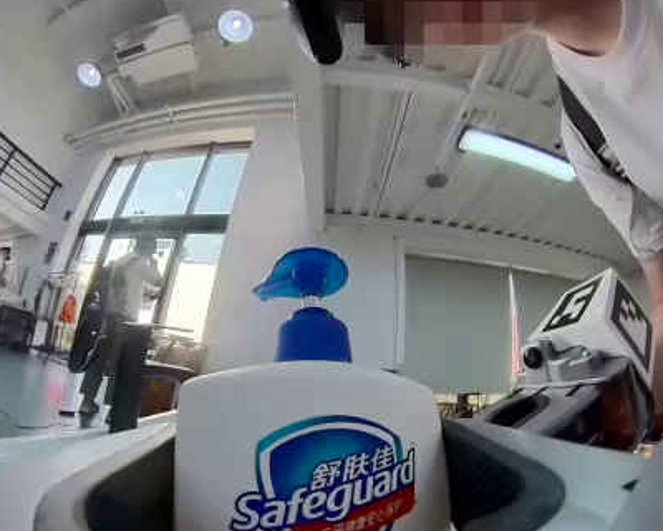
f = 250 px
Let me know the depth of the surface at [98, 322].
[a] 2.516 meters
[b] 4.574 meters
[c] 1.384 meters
c

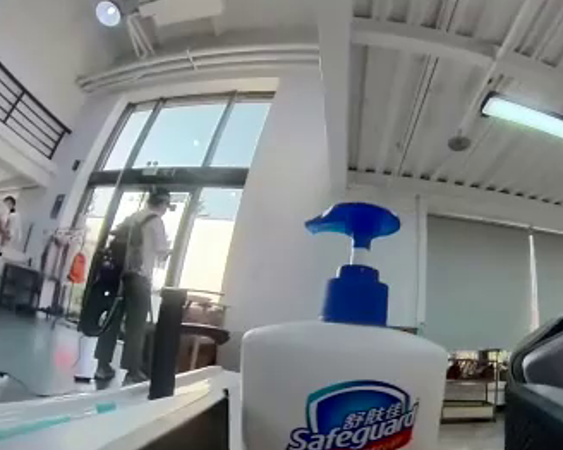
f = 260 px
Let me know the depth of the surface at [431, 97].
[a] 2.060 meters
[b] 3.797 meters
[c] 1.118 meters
a

